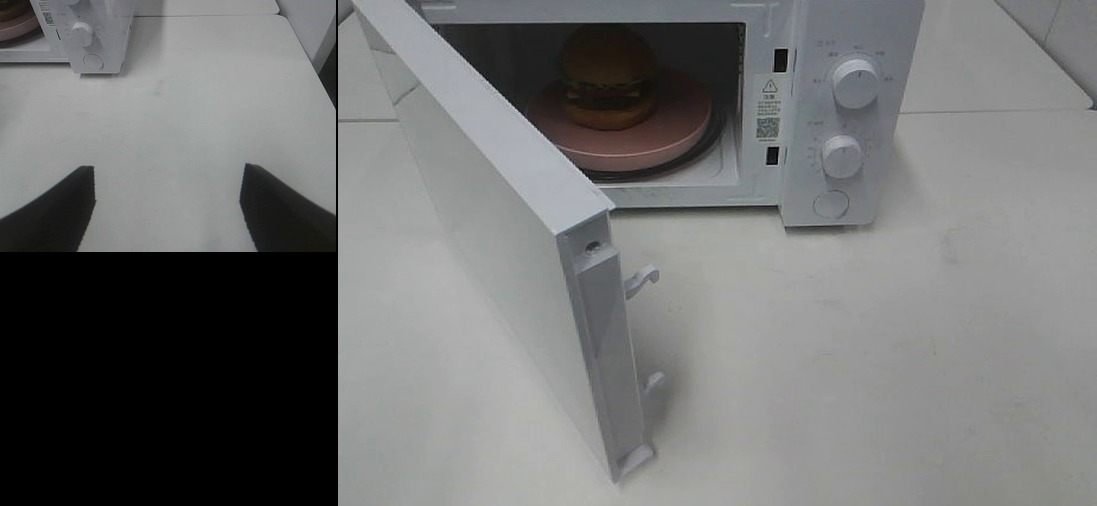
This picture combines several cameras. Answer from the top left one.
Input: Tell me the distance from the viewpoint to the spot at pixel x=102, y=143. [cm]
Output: 43.4 cm
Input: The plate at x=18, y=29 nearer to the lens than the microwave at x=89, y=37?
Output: nope
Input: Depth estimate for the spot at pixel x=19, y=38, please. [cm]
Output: 53.9 cm
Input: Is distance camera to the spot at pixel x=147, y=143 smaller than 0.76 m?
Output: yep
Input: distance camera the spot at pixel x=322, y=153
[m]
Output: 0.415 m
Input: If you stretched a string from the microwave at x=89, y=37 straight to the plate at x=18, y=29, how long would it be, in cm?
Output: 18.4 cm
